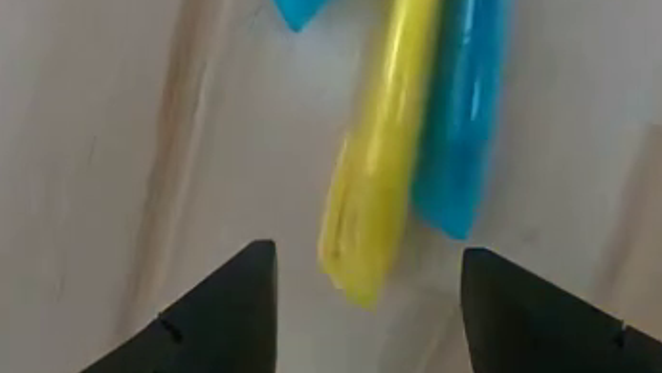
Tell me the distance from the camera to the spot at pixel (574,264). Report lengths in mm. 145 millimetres
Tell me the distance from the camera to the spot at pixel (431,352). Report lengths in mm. 142 millimetres
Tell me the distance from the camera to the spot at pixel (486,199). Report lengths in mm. 138 millimetres
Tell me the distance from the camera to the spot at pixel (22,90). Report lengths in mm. 115 millimetres
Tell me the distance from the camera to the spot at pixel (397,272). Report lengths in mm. 137 millimetres
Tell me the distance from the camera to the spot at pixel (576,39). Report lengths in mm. 135 millimetres
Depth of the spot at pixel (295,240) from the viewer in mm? 131 millimetres
